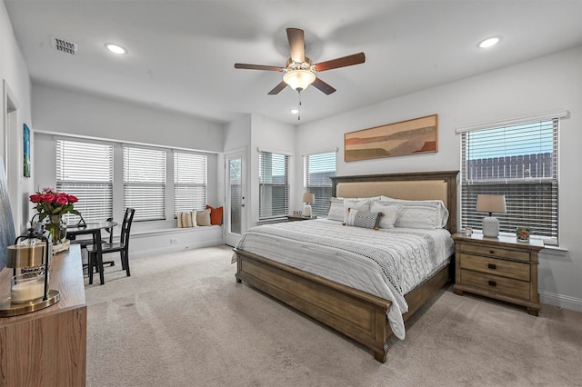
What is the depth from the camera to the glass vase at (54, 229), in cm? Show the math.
Opposite edges: (54, 215), (55, 244)
Physical span parallel to the image plane ≈ 24.7 cm
Apparent span = √((55 - 54)² + (244 - 215)²) = 29 px
Focal length ≈ 250 px
Depth = focal length × physical span / apparent span = 250 × 24.7 / 29 = 212.9 cm
